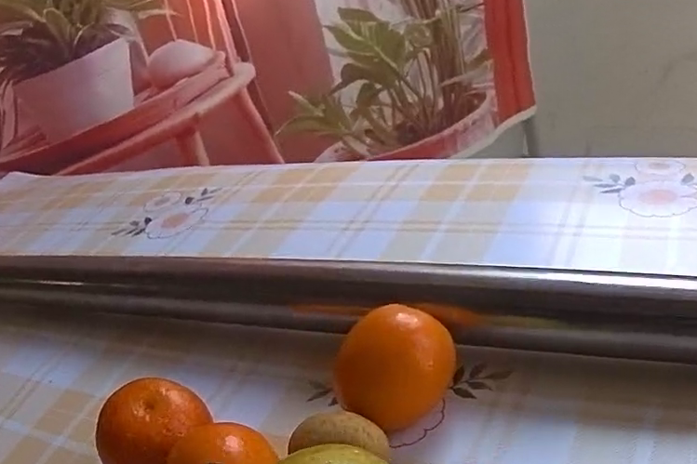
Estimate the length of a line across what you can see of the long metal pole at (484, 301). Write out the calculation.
Physical span ≈ 2.6 cm
Edges: (482, 345), (487, 266)
Span in the image = √((487 − 482)² + (345 − 266)²) = 79 px
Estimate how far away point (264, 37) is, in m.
0.819
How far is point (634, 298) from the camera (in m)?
0.197
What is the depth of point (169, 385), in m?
0.221
